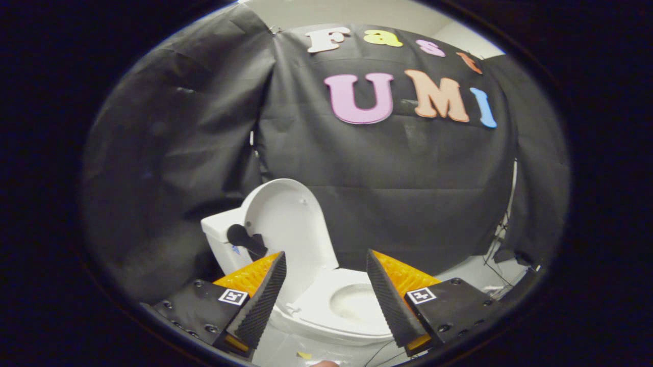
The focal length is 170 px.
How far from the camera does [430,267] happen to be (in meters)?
0.721

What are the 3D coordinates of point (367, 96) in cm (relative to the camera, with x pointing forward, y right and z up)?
(61.9, 16.4, 47.6)

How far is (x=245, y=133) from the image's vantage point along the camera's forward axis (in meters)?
0.609

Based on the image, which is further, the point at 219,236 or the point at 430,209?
the point at 430,209

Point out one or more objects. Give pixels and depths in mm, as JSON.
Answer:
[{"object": "tank", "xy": [219, 239], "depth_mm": 274}]

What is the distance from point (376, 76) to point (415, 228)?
83.6cm

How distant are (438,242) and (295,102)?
1.075m

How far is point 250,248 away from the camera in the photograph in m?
0.280

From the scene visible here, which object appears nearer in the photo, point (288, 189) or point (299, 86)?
point (288, 189)

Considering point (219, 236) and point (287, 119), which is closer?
point (219, 236)

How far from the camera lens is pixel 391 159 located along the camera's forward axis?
66.5cm

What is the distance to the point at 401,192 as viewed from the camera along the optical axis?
0.681 meters

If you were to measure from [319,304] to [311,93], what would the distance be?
0.978 metres

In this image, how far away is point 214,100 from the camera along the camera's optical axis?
43.8cm

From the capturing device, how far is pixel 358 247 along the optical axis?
76.9cm

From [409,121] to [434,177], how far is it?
11.92 inches

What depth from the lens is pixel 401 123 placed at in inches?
24.48

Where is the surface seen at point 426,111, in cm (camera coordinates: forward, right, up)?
(57.5, 42.8, 40.2)
